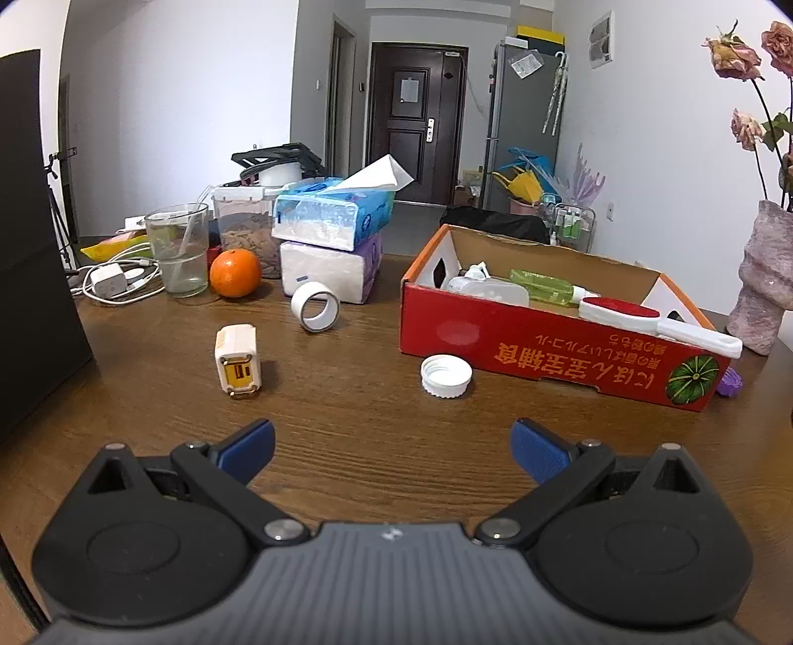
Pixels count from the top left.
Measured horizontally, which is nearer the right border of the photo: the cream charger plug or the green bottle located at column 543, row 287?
the green bottle
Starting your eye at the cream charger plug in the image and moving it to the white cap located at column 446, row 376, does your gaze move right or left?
right
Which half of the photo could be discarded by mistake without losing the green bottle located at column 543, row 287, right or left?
left
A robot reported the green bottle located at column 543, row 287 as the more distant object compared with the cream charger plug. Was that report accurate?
yes
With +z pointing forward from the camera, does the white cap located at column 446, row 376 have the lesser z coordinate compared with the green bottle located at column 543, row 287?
yes
